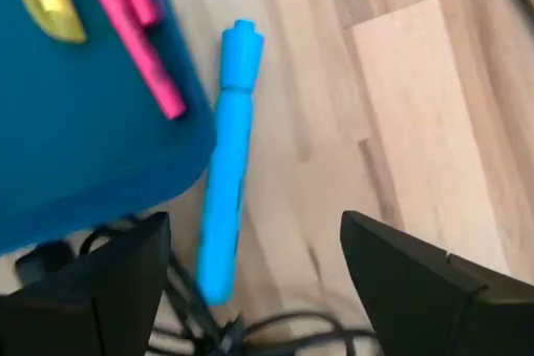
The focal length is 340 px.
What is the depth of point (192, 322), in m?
0.151
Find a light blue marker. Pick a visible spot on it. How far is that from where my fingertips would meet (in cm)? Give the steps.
Where the fingertips would meet: pixel (259, 229), depth: about 11.0 cm
Light blue marker: pixel (226, 158), depth: about 14.5 cm
Forward = object depth - fingertip depth = 14.5 - 11.0 = 3.5 cm
Right of the fingertips: about -1.1 cm
Down from the fingertips: about -2.4 cm
Distance = sqrt(forward^2 + right^2 + down^2) = sqrt(3.5^2 + (-1.1)^2 + (-2.4)^2) = 4.4 cm
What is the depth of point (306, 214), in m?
0.163
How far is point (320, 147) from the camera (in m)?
0.160
